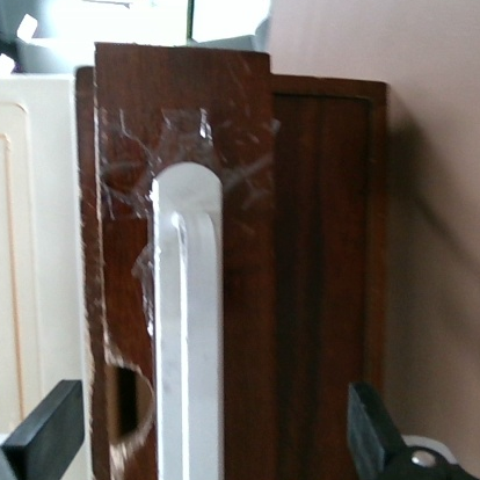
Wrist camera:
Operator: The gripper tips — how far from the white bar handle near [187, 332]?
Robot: approximately 15 millimeters
